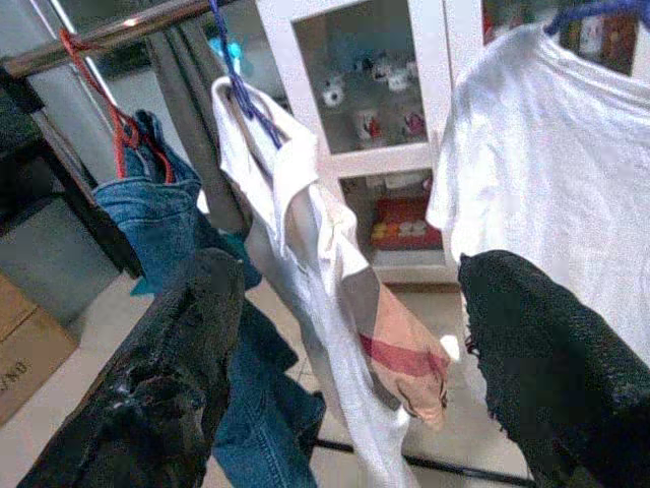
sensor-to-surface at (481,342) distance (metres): 0.094
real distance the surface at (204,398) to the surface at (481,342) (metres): 0.062
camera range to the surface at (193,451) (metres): 0.066
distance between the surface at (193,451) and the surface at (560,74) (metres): 0.387
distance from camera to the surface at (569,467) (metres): 0.067
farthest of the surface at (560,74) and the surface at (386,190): surface at (386,190)
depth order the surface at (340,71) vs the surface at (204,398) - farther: surface at (340,71)
